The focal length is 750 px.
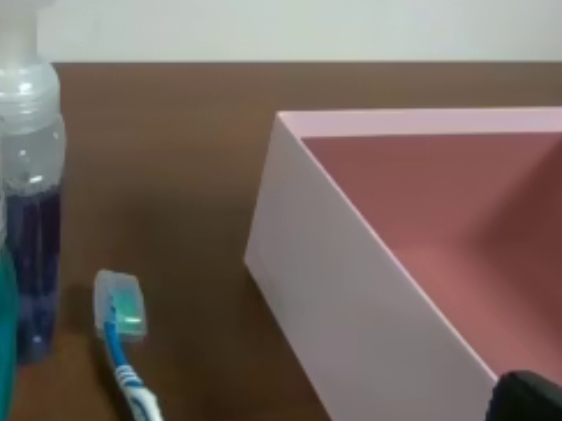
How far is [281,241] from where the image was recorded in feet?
1.25

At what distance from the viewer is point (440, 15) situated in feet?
2.39

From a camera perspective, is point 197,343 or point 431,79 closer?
point 197,343

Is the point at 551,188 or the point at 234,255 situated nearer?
the point at 234,255

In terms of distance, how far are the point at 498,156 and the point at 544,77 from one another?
1.198ft

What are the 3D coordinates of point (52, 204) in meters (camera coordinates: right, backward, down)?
(-0.092, -0.291, -0.002)

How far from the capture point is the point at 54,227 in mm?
302

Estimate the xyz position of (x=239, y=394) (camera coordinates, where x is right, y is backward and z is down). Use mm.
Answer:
(-20, -345, 82)

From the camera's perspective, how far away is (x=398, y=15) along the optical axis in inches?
27.99

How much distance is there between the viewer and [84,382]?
1.077ft

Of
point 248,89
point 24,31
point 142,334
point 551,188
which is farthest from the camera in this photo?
point 248,89

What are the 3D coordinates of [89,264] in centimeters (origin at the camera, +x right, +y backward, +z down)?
(-10.3, -39.5, 2.9)

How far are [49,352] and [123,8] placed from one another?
1.153 feet

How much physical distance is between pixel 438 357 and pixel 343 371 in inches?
2.73

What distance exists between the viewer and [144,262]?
1.335ft

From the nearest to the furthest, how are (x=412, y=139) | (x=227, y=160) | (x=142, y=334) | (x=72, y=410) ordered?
(x=72, y=410) → (x=142, y=334) → (x=412, y=139) → (x=227, y=160)

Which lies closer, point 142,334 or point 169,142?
point 142,334

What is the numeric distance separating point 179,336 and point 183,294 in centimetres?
3.0

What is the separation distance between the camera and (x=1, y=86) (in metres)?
0.27

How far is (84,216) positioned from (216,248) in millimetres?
79

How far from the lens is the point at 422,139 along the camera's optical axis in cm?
41.5

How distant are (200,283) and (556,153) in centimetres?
21.4

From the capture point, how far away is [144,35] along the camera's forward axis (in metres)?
0.62
